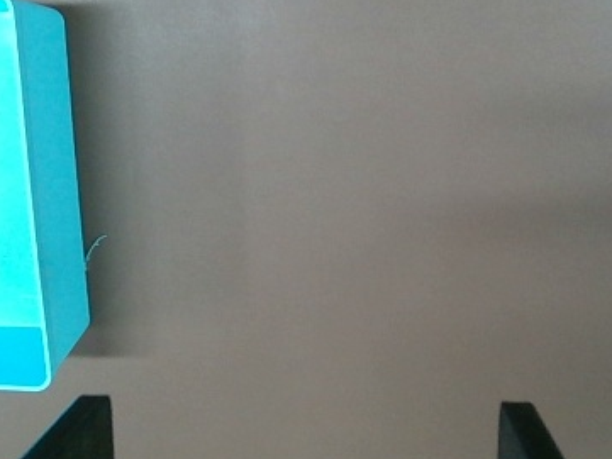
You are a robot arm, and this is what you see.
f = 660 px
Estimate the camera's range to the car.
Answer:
I can't spot any car.
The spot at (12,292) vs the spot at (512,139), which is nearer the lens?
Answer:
The spot at (512,139) is closer.
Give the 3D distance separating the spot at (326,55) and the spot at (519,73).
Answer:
I get 16.8 centimeters.
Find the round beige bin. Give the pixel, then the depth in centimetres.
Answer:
This photo doesn't show any round beige bin.
